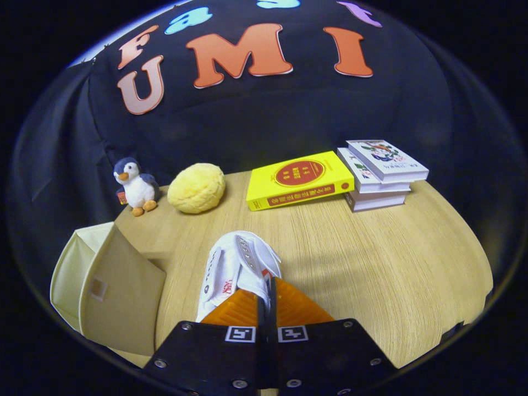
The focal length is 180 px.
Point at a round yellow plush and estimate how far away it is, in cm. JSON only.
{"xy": [196, 188], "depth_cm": 43.1}
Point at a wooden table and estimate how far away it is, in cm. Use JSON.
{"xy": [376, 264], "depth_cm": 27.1}
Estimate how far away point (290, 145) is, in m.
0.620
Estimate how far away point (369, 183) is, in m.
0.370
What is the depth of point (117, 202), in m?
0.780
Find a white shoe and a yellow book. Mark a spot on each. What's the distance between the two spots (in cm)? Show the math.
White shoe: at (237, 264), depth ≈ 14.7 cm
Yellow book: at (298, 180), depth ≈ 44.3 cm
Offset across the image ≈ 16.6 cm
Depth offset = 44.3 - 14.7 = 29.6 cm
Total distance = √(offset across the image² + depth offset²) = √(16.6² + 29.6²) = 33.9 cm
